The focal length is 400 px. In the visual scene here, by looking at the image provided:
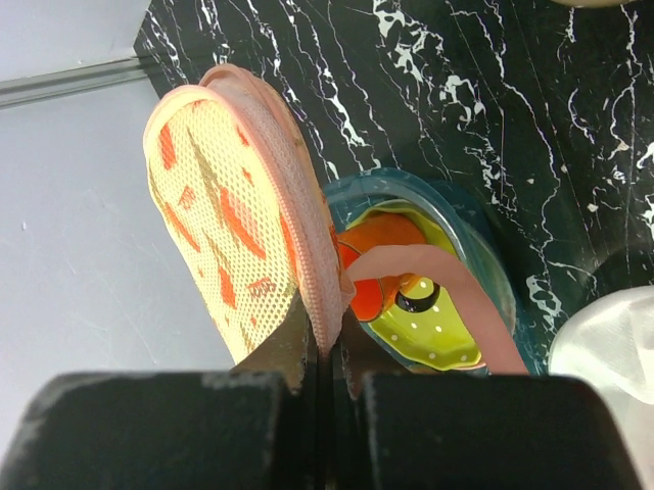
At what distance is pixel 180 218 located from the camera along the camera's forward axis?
0.190 metres

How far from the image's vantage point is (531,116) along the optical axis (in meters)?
0.303

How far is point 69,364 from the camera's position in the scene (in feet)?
2.095

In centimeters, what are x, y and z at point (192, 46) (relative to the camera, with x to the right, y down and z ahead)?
(-19.8, -29.0, 56.7)

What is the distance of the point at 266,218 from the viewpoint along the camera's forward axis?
137 millimetres

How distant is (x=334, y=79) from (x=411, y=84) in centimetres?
9.4

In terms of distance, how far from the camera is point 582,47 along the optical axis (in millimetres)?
261

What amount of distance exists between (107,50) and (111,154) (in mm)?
172

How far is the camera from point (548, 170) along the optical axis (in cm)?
31.2

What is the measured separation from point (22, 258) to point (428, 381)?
2.492 feet

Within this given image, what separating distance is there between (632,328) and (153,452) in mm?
334

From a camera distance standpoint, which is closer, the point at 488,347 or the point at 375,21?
the point at 488,347

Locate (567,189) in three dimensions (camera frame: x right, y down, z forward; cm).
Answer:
(18.4, -4.7, 30.8)

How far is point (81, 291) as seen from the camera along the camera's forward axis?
2.157 feet

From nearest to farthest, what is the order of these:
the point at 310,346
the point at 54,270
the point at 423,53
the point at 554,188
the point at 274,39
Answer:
the point at 310,346 → the point at 554,188 → the point at 423,53 → the point at 274,39 → the point at 54,270

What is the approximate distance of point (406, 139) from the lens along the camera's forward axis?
0.391 metres

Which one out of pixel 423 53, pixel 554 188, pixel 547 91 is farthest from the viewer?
pixel 423 53

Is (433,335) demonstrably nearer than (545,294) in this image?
No

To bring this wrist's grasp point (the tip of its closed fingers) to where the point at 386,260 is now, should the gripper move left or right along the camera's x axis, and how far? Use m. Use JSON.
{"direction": "right", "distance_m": 0.029}

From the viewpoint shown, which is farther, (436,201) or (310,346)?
(436,201)

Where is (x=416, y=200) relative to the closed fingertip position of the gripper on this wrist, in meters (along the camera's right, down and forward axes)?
(0.067, -0.057, 0.159)

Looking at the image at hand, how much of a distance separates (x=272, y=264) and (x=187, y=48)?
55.8cm

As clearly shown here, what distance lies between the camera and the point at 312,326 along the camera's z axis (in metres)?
0.102

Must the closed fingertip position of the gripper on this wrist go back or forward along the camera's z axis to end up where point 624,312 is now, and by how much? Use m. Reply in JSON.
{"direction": "forward", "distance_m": 0.130}

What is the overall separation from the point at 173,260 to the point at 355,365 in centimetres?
73.9

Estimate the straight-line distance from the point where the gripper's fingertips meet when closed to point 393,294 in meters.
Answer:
0.217

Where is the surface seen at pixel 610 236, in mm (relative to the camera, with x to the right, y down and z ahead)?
(213, -10, 301)
